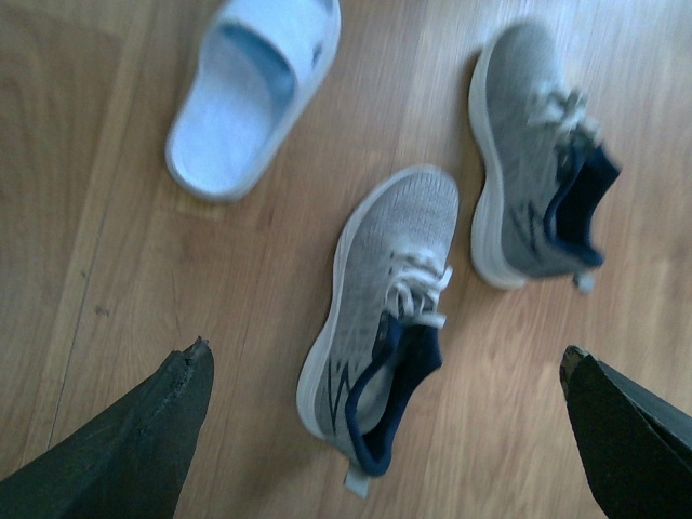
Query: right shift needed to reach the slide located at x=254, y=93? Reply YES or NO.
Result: NO
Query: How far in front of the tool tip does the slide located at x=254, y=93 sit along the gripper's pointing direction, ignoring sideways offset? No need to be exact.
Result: 0.29 m
